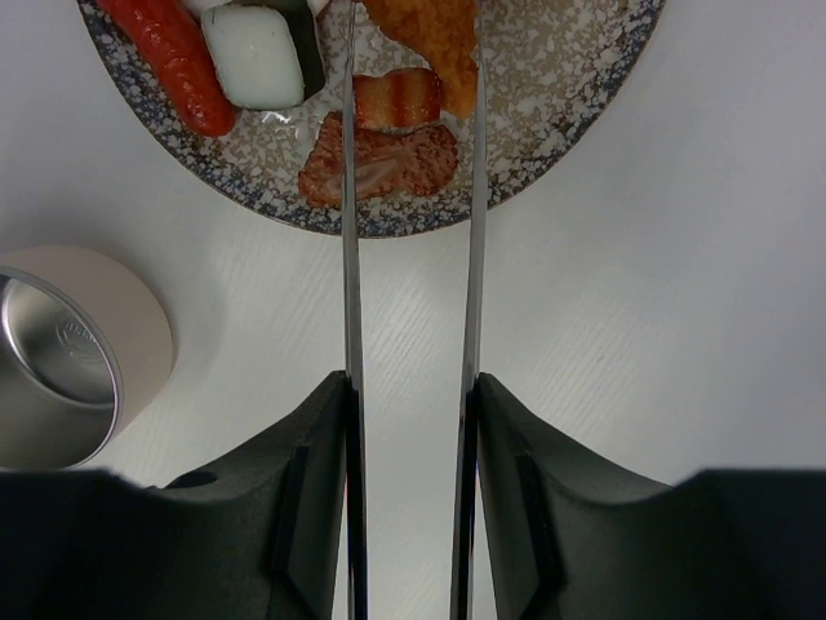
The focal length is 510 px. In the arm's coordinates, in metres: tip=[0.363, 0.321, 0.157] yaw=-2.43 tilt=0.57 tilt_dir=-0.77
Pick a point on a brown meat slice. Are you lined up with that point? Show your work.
Brown meat slice: at (417, 162)
Where the gripper would land: (429, 274)
Offset right in the picture ~ -0.005 m
Offset up in the picture ~ 0.061 m
Picture right, in the arm's axes = (cos(yaw), sin(yaw)) = (cos(-2.43), sin(-2.43)) = (-0.757, -0.653)
Picture up, in the arm's axes = (-sin(yaw), cos(yaw)) = (0.653, -0.757)
Move = offset right * picture right + offset up * picture up = -0.005 * (-0.757, -0.653) + 0.061 * (0.653, -0.757) = (0.044, -0.043) m
New position = tip + move = (0.363, 0.321) + (0.044, -0.043) = (0.407, 0.278) m
Length of the move = sqrt(0.044**2 + (-0.043)**2) = 0.062 m
Lined up (within 0.02 m)? 0.062 >= 0.02, so no
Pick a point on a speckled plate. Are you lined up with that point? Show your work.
Speckled plate: at (560, 57)
Where the gripper would land: (429, 274)
Offset right in the picture ~ 0.064 m
Offset up in the picture ~ 0.109 m
Picture right, in the arm's axes = (cos(yaw), sin(yaw)) = (cos(-2.43), sin(-2.43)) = (-0.757, -0.653)
Picture up, in the arm's axes = (-sin(yaw), cos(yaw)) = (0.653, -0.757)
Move = offset right * picture right + offset up * picture up = 0.064 * (-0.757, -0.653) + 0.109 * (0.653, -0.757) = (0.023, -0.124) m
New position = tip + move = (0.363, 0.321) + (0.023, -0.124) = (0.386, 0.197) m
Length of the move = sqrt(0.023**2 + (-0.124)**2) = 0.126 m
Lined up (within 0.02 m)? 0.126 >= 0.02, so no
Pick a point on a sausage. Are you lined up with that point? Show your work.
Sausage: at (164, 32)
Where the gripper would land: (429, 274)
Offset right in the picture ~ -0.114 m
Offset up in the picture ~ 0.117 m
Picture right, in the arm's axes = (cos(yaw), sin(yaw)) = (cos(-2.43), sin(-2.43)) = (-0.757, -0.653)
Picture up, in the arm's axes = (-sin(yaw), cos(yaw)) = (0.653, -0.757)
Move = offset right * picture right + offset up * picture up = -0.114 * (-0.757, -0.653) + 0.117 * (0.653, -0.757) = (0.163, -0.014) m
New position = tip + move = (0.363, 0.321) + (0.163, -0.014) = (0.526, 0.307) m
Length of the move = sqrt(0.163**2 + (-0.014)**2) = 0.164 m
Lined up (within 0.02 m)? 0.164 >= 0.02, so no
